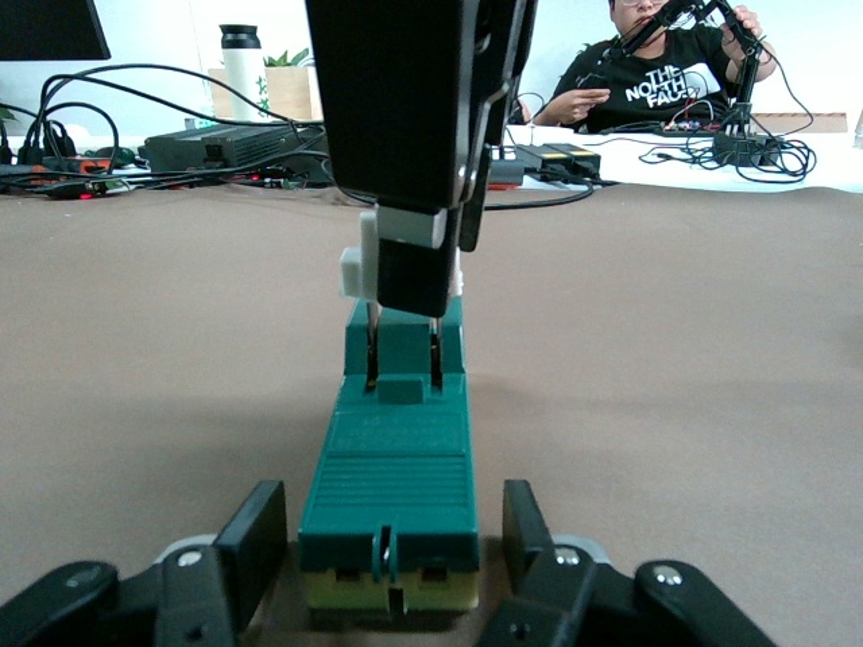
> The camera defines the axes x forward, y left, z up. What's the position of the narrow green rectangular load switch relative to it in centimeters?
(12.5, 1.1, -4.7)
